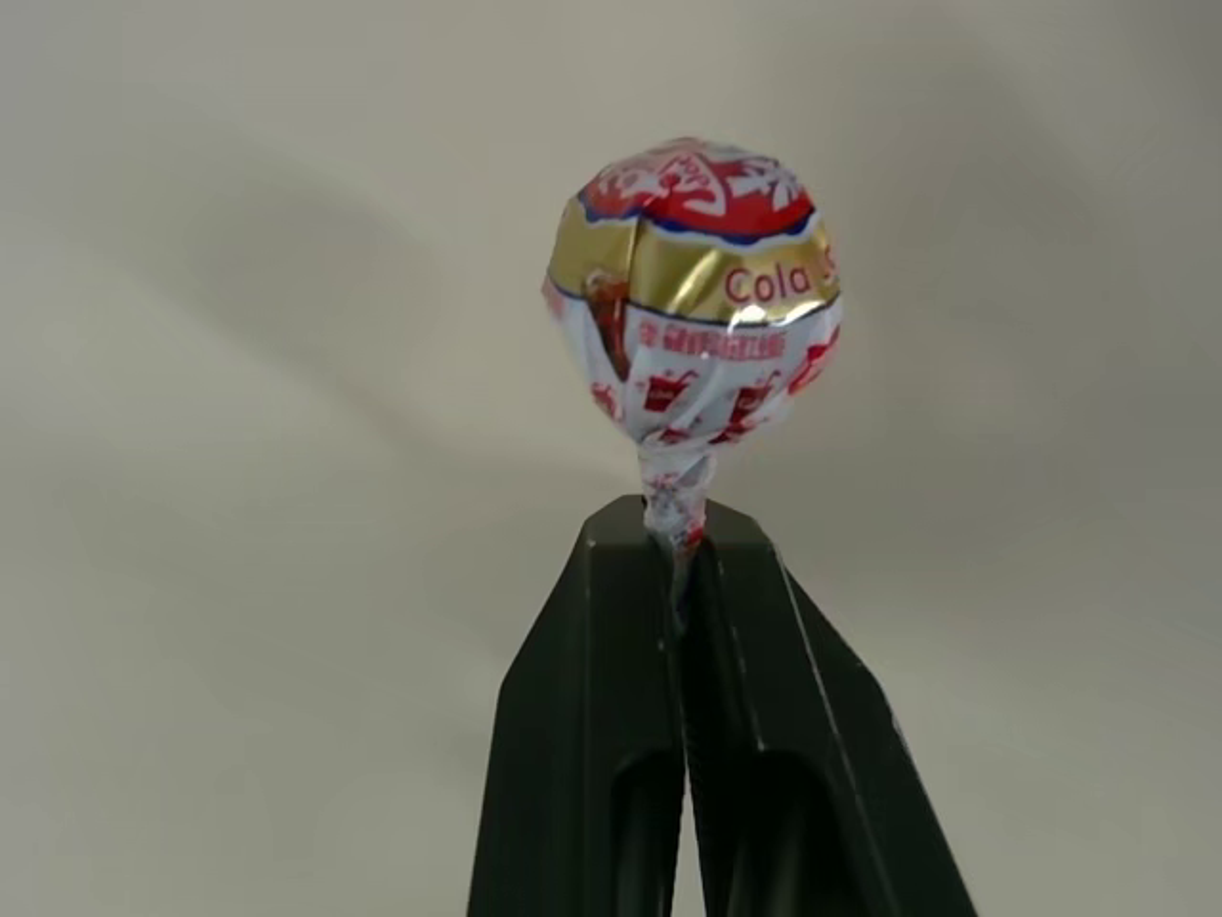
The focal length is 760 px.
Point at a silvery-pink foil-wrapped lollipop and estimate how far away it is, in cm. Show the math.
Position in the image: (697, 312)
Edge pixels: (588, 382), (835, 269)
Apparent size = sqrt((835 - 588)^2 + (382 - 269)^2) = 272 px
Physical size: about 2.5 cm
Depth = focal length * physical size / apparent size = 760 * 2.5 / 272 = 7.0 cm
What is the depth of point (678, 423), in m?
0.070
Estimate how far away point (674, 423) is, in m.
0.070
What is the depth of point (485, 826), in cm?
5.6
